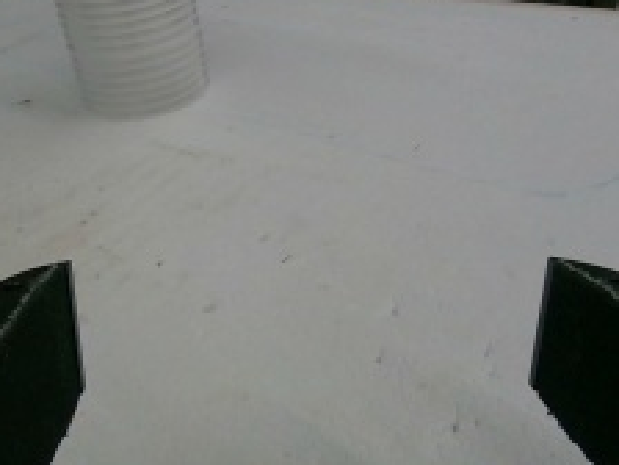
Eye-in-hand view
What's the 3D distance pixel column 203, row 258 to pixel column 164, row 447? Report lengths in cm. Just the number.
7.7

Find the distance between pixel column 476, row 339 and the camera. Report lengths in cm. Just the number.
17.1

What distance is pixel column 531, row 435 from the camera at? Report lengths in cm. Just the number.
14.6

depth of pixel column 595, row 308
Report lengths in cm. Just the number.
8.9

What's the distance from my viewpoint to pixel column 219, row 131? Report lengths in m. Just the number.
0.286

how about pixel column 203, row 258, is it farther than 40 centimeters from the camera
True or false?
false

